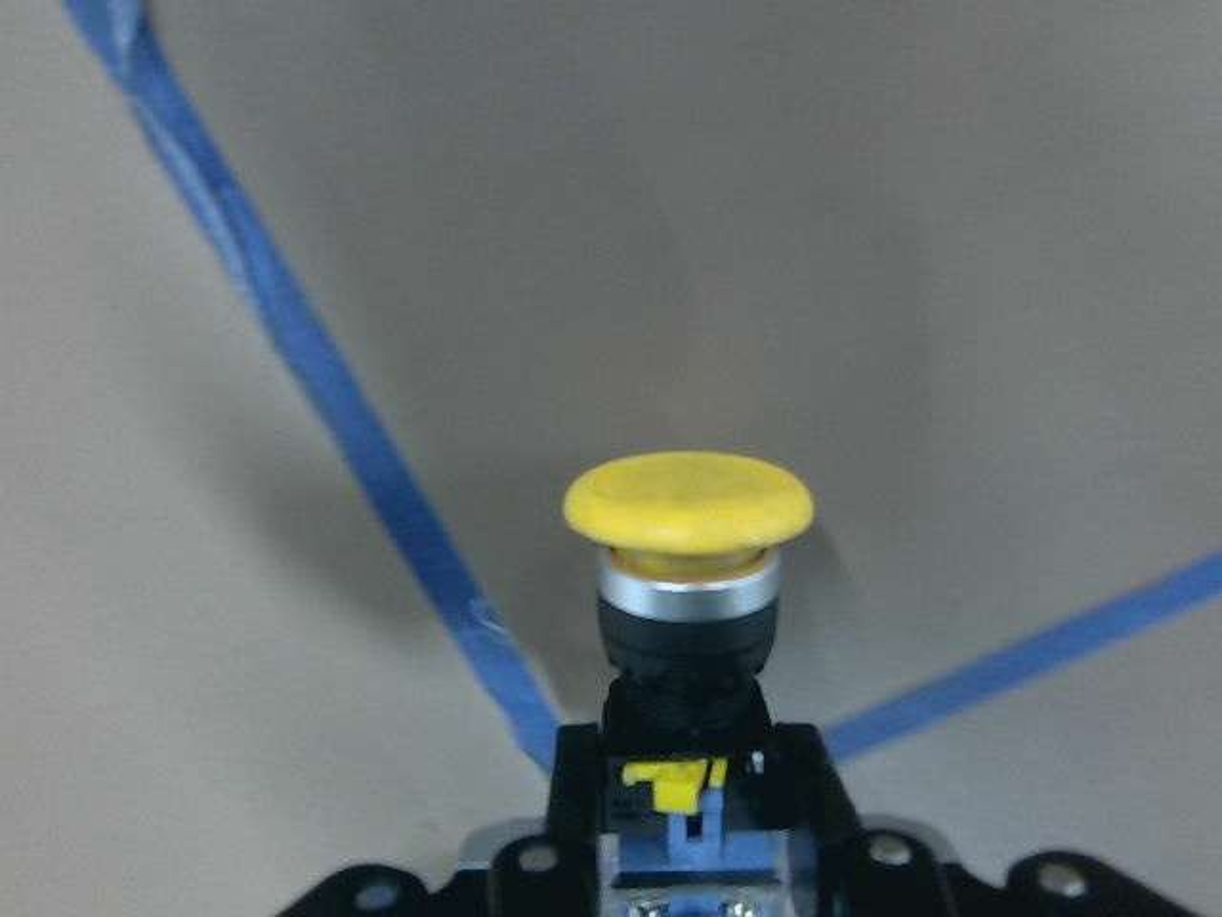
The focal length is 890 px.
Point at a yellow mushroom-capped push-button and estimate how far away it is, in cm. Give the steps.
Position in the image: (686, 501)
Edges: (564, 504), (812, 504)
Size in pixels = 812 - 564 = 248 px
Physical size ~ 4.1 cm
Depth = focal length * physical size / size in pixels = 890 * 4.1 / 248 = 14.7 cm
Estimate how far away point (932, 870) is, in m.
0.110
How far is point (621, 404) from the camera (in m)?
0.184
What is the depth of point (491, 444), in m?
0.185
